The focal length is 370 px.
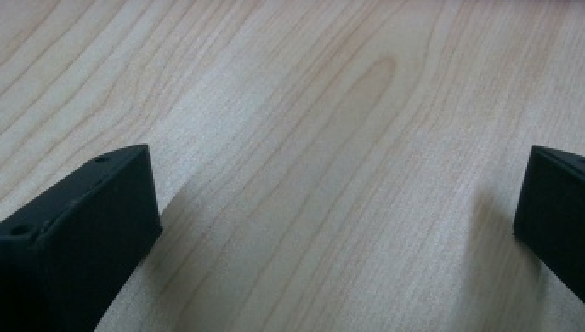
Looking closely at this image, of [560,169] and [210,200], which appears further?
[210,200]

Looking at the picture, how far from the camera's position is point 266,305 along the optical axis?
0.297ft

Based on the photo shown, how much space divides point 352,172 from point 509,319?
0.052m

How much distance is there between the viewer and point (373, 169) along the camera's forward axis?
0.103 metres

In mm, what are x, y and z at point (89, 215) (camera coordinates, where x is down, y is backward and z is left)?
(9, -67, 36)

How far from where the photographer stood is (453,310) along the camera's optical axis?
0.089 metres

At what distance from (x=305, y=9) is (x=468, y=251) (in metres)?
0.093

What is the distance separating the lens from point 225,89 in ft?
0.378

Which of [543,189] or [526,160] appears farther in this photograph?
[526,160]

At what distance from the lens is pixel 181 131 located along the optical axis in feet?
0.361

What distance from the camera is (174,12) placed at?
128mm

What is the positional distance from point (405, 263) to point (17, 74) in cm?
13.1

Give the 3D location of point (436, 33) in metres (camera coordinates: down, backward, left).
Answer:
(-0.045, -0.122, -0.049)

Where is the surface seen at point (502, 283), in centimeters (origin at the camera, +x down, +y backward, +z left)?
(2.9, -9.1, -5.3)

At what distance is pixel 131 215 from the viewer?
0.079 m

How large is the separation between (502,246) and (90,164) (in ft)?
0.328

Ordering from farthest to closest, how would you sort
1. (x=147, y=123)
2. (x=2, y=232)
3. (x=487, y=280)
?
(x=147, y=123) → (x=487, y=280) → (x=2, y=232)

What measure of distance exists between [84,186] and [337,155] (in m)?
0.063

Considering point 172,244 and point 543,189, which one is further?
point 172,244

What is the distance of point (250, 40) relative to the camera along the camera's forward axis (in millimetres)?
122

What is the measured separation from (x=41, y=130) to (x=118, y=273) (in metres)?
0.063

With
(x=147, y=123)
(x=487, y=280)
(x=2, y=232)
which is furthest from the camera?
(x=147, y=123)

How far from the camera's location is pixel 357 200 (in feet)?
0.328
